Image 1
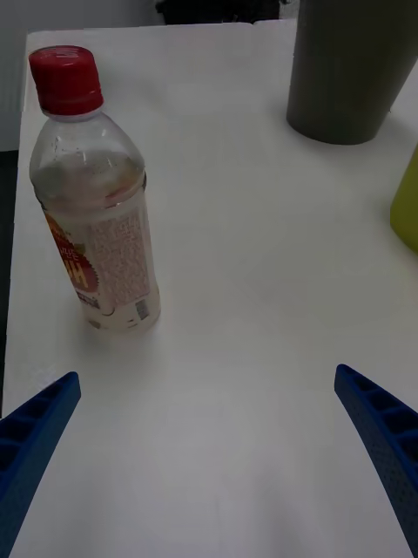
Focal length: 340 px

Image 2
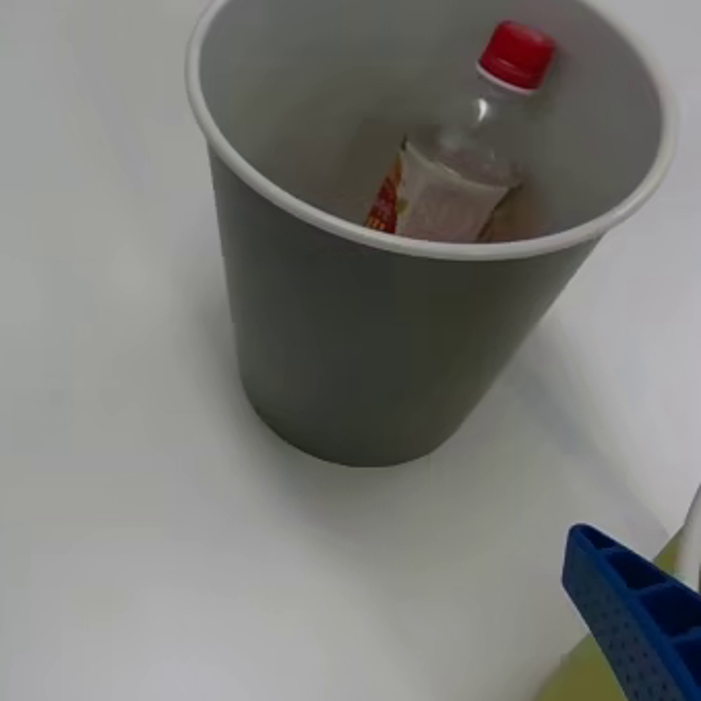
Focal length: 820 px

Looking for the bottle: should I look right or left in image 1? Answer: left
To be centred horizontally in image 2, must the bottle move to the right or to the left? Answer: left
